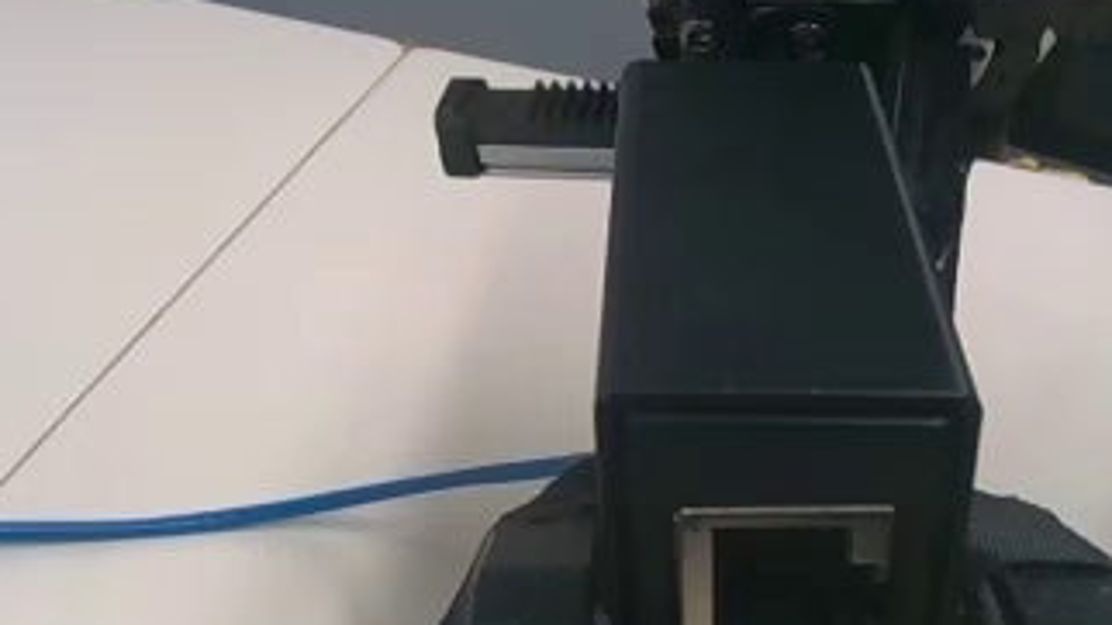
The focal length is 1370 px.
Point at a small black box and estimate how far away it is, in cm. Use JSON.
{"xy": [782, 568], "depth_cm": 7.4}
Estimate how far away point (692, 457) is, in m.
0.071
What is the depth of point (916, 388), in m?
0.070
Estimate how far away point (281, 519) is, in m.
0.366
